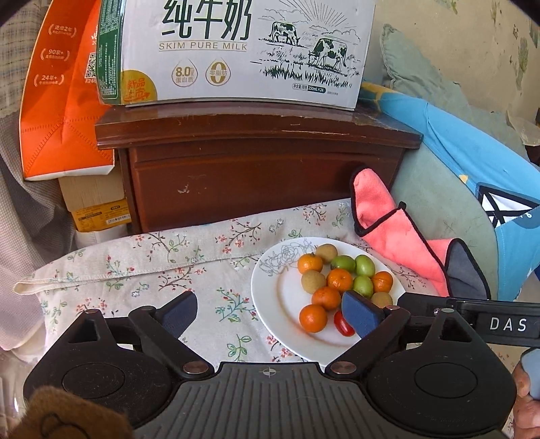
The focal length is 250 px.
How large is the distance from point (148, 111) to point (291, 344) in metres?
0.283

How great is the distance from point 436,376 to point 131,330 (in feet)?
0.332

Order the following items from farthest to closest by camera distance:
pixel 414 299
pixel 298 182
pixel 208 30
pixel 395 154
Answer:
1. pixel 395 154
2. pixel 298 182
3. pixel 208 30
4. pixel 414 299

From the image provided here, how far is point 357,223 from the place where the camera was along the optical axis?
0.394 meters

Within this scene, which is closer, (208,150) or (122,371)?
(122,371)

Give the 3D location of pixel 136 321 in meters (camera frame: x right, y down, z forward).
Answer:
(-0.052, 0.034, 0.084)

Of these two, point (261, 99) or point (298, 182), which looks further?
point (298, 182)

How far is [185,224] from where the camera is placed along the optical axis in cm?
32.3

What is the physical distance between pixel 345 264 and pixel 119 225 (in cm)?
41.3

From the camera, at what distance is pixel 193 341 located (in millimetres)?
224

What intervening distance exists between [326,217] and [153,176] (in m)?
0.251

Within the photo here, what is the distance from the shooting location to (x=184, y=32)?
20.7 cm

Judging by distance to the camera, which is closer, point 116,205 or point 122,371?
point 122,371

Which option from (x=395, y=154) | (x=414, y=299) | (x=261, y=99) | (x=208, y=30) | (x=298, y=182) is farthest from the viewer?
(x=395, y=154)

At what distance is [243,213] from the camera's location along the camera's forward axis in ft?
1.144

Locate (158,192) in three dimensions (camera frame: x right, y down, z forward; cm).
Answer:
(-13.5, -5.0, 28.1)

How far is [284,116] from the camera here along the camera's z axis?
0.260m

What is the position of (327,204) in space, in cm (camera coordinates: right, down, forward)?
(8.7, -4.5, 37.9)

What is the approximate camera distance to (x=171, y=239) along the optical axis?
0.289 m

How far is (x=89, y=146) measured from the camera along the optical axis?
0.274 m

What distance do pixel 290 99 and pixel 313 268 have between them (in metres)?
0.228

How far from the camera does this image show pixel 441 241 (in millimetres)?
352

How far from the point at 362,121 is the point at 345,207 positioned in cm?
14.1
